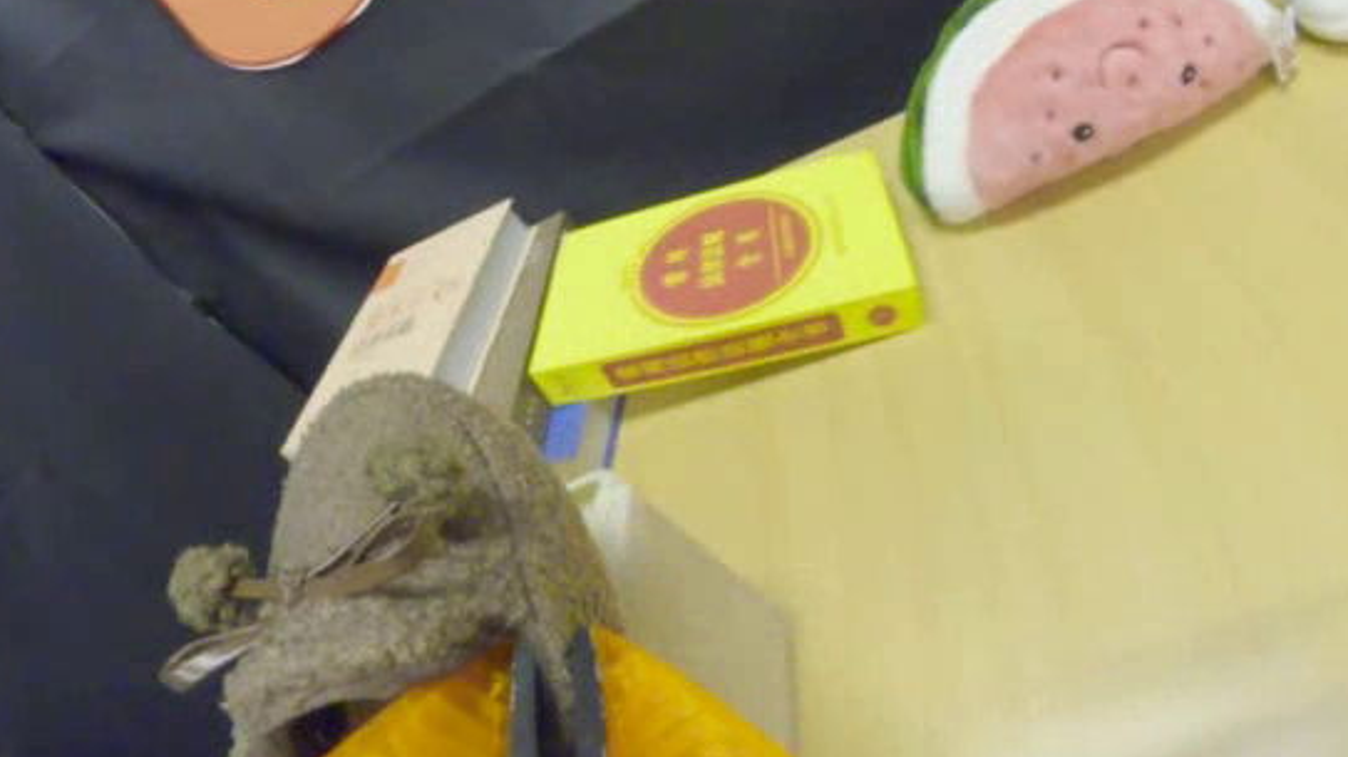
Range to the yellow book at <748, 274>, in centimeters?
Approximately 51.9 centimeters

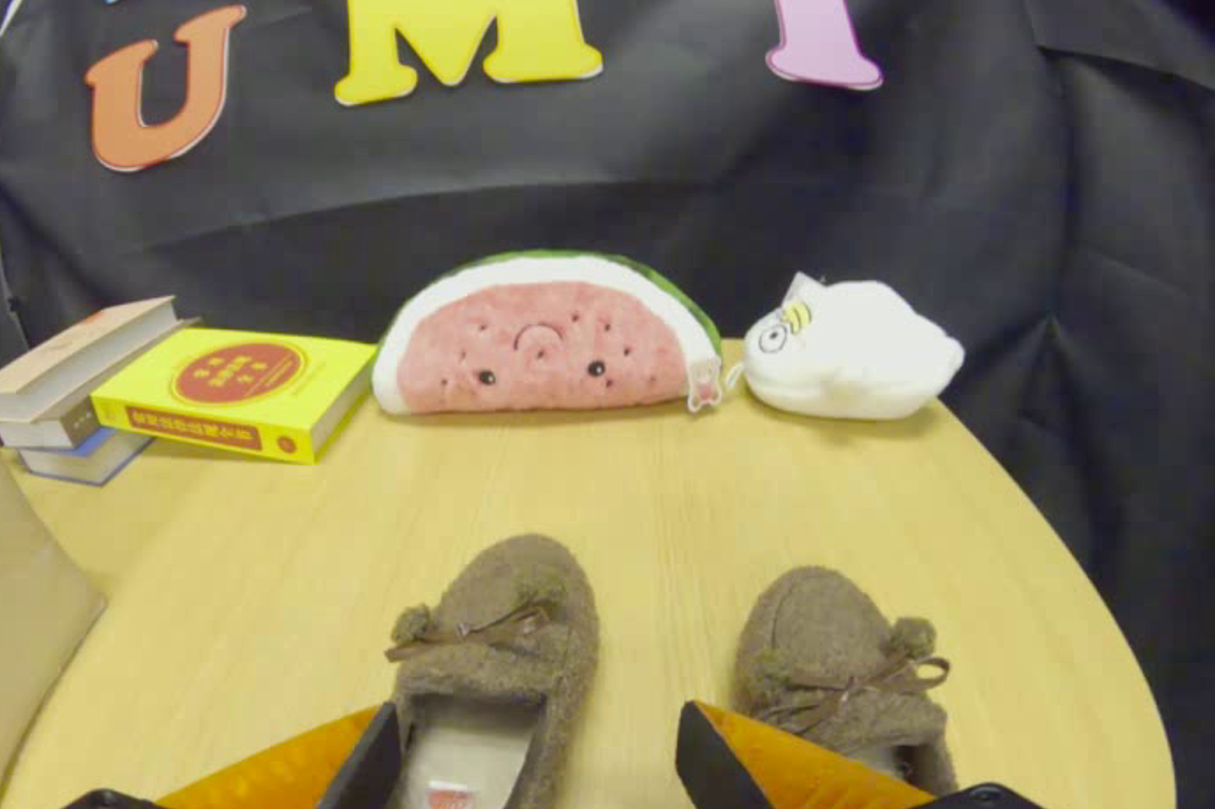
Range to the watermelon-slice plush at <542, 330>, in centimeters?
Approximately 43.4 centimeters

